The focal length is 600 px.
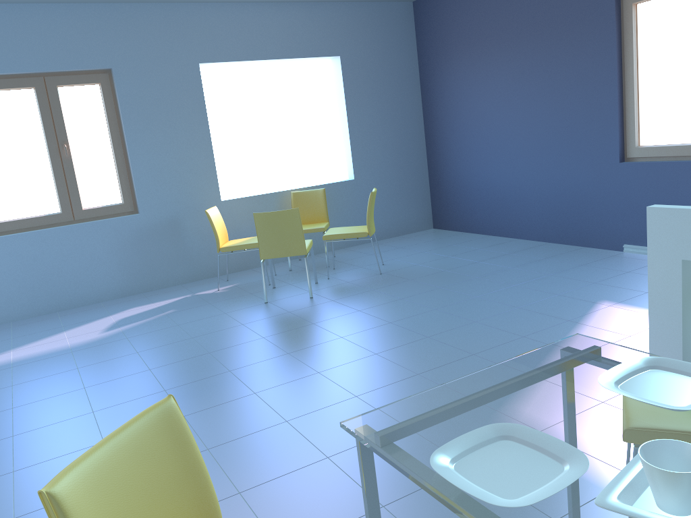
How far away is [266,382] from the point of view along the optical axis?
3.05m

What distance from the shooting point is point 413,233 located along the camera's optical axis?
6844 millimetres

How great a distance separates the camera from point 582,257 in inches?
189

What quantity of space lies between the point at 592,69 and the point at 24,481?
4.65 m

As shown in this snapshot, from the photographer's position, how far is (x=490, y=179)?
5984 millimetres

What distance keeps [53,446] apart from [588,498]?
7.95 feet

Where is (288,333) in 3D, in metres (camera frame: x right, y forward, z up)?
(-0.36, 3.79, -0.47)

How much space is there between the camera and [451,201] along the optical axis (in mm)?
6591

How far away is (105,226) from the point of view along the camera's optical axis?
5.23 metres

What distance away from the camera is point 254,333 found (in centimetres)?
388

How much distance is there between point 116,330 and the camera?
4351 mm

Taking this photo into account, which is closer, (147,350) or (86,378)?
(86,378)

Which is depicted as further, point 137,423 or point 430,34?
point 430,34

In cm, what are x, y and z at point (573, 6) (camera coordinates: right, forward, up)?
(182, 476, 201)

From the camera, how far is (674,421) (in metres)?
1.11

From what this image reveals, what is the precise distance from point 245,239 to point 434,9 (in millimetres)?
3131

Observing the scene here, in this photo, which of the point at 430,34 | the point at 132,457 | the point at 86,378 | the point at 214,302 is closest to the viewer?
the point at 132,457

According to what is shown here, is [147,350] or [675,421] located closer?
[675,421]

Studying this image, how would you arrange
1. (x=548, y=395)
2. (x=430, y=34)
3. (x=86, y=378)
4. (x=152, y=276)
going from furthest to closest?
1. (x=430, y=34)
2. (x=152, y=276)
3. (x=86, y=378)
4. (x=548, y=395)

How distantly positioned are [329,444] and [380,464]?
0.27 meters

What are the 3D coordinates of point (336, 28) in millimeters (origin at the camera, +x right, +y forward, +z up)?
(-93, 6076, 2340)

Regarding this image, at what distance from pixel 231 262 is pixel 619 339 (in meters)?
3.76

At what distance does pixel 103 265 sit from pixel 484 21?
4.14 metres
